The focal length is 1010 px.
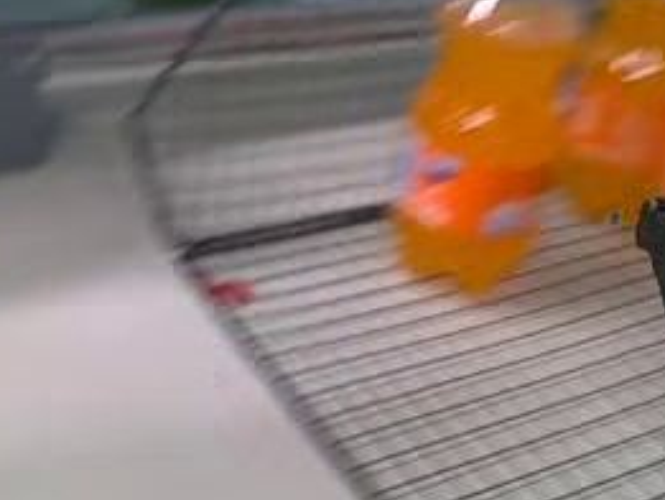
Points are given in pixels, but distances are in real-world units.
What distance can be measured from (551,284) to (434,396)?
107 millimetres

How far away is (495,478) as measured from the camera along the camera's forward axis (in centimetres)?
35.9

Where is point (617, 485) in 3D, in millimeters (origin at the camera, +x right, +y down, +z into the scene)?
(97, 81, 367)

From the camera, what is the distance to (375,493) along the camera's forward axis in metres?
0.34

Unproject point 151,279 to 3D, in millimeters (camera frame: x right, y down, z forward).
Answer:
(-77, 12, 426)

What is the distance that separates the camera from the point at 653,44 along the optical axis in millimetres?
475

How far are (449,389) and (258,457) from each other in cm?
8.7

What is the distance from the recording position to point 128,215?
1.529 feet

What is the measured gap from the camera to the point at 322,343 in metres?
0.41

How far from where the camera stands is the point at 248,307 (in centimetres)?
42.0

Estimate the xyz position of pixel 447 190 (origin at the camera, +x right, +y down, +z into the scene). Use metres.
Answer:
(0.046, -0.025, 0.419)

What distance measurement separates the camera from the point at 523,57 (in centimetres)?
39.6

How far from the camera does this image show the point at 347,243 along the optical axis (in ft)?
1.56

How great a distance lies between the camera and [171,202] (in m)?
0.48

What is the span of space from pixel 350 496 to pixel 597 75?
0.843 ft

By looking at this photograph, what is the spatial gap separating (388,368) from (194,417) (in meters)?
0.08
